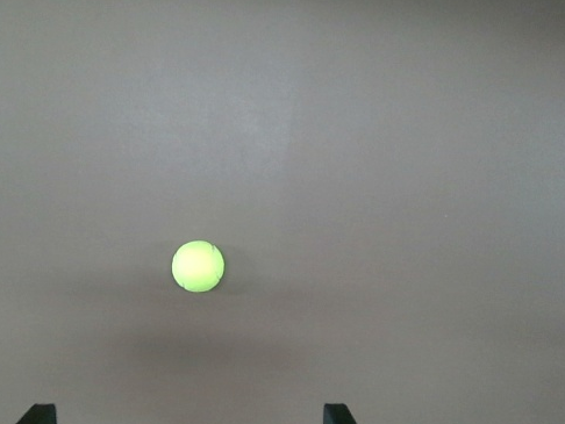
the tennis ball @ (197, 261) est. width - 0.063 m
